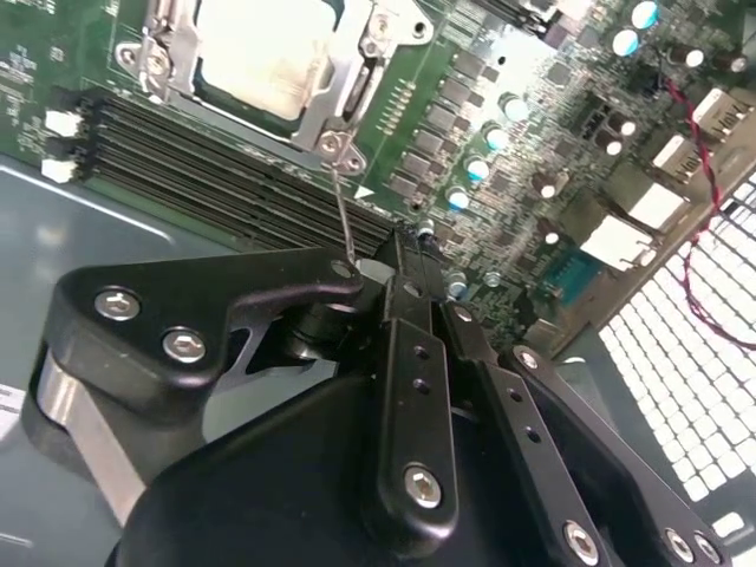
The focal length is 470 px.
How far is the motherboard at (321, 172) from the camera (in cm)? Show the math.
Actual size: about 25.2 cm
Opposite edges: (43, 172), (696, 172)
Size in the image = 696 - 43 = 653 px
Distance = focal length * actual size / size in the image = 470 * 25.2 / 653 = 18.1 cm
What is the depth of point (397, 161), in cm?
19.3
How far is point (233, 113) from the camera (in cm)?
18.2
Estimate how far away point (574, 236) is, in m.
0.188
